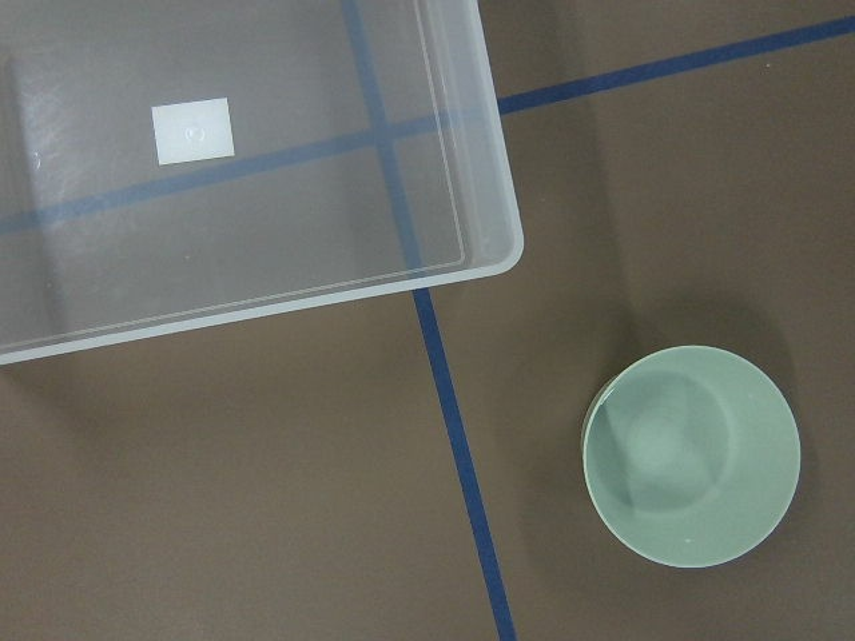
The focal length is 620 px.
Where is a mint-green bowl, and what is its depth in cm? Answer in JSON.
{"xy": [692, 456], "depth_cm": 38.0}
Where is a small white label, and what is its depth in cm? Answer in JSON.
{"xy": [195, 131], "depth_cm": 36.9}
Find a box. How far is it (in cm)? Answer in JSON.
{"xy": [497, 229], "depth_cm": 30.1}
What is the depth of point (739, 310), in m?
0.38
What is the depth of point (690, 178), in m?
0.38
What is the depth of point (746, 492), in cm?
36.7
